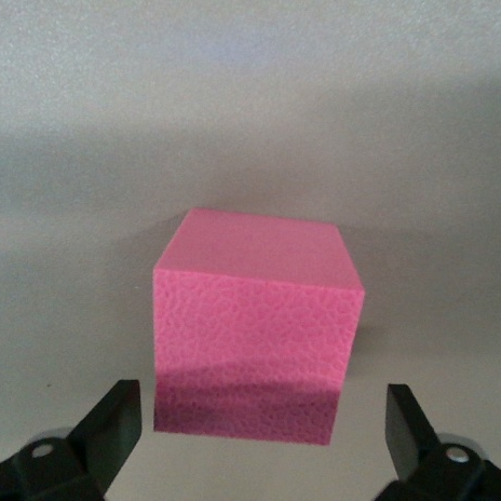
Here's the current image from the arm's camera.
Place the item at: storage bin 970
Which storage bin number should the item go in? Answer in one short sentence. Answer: The item should go in storage bin 970.
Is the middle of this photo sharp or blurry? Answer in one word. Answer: Sharp
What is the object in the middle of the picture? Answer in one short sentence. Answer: It is a pink block with a bumpy texture on its front face.
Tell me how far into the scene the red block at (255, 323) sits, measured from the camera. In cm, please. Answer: 12.4
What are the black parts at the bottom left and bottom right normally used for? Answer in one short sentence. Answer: They are normally used to grip and hold things.
